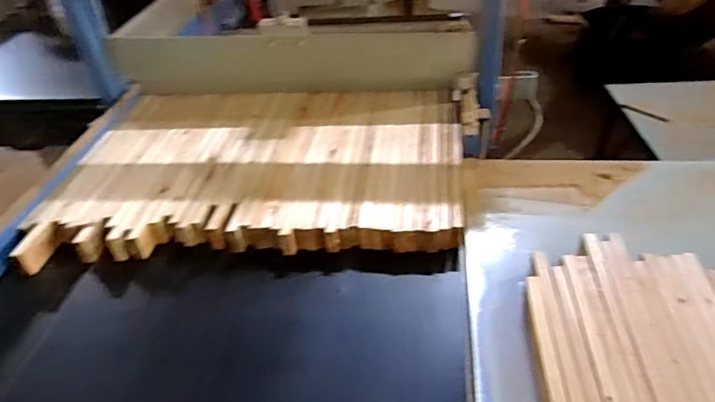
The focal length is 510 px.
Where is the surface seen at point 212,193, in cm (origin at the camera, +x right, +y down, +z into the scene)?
(-27.0, -1.4, 97.0)

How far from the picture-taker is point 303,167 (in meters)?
1.01

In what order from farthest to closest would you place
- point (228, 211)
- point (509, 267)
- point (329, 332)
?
point (228, 211) > point (509, 267) > point (329, 332)

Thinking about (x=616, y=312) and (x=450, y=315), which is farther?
(x=450, y=315)

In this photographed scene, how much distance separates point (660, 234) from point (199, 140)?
909mm

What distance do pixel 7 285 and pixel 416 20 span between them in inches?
67.41

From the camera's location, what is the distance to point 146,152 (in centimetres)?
109.8

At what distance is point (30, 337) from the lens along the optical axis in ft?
2.69

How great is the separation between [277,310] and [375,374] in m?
0.18

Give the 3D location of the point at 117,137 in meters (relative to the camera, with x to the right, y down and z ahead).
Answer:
(-0.528, -0.140, 1.155)

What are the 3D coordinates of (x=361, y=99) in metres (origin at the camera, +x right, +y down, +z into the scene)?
(0.009, -0.237, 1.198)

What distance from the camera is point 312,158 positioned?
1042 millimetres

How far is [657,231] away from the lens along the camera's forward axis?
2.752 ft

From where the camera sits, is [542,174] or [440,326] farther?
[542,174]

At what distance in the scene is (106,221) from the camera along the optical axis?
3.074ft

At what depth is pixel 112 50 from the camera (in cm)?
123.7

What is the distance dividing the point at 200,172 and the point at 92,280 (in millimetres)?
272

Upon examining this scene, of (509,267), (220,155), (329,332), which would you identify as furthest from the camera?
(220,155)

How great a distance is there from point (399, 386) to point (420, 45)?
2.666ft

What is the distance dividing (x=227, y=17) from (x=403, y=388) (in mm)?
1923

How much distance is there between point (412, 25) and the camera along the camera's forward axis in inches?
82.31

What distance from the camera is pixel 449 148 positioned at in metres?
1.02

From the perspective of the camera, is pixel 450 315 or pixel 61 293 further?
pixel 61 293
